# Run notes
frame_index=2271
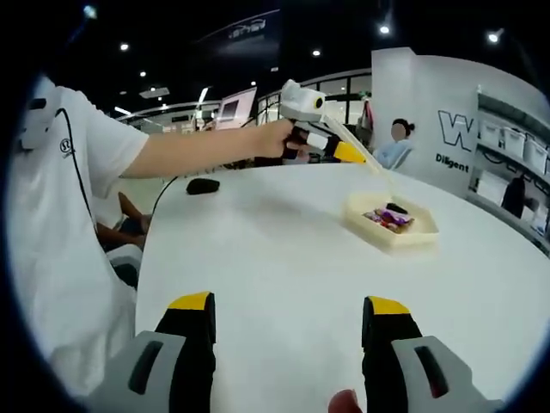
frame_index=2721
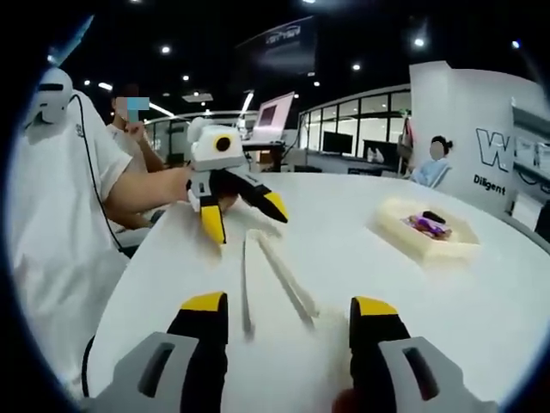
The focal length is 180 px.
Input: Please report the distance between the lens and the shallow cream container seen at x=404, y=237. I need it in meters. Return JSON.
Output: {"estimate_m": 0.212}
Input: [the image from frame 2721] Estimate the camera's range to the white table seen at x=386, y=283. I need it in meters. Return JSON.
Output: {"estimate_m": 0.147}
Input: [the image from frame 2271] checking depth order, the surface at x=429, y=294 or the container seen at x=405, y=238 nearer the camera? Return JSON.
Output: {"estimate": "surface at x=429, y=294"}
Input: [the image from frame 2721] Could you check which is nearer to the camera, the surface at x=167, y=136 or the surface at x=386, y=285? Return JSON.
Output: {"estimate": "surface at x=386, y=285"}
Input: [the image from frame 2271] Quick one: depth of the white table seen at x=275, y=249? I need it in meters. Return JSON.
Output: {"estimate_m": 0.250}
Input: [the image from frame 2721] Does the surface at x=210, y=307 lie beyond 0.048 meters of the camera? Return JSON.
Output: {"estimate": true}
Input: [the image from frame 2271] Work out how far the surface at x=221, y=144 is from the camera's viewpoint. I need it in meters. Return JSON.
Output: {"estimate_m": 0.301}
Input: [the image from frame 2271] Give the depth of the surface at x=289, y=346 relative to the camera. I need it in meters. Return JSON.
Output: {"estimate_m": 0.123}
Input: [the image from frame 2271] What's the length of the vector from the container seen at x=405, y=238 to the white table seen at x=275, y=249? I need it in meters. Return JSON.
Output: {"estimate_m": 0.203}
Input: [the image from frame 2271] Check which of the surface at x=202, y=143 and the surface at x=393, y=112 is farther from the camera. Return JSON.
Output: {"estimate": "surface at x=393, y=112"}
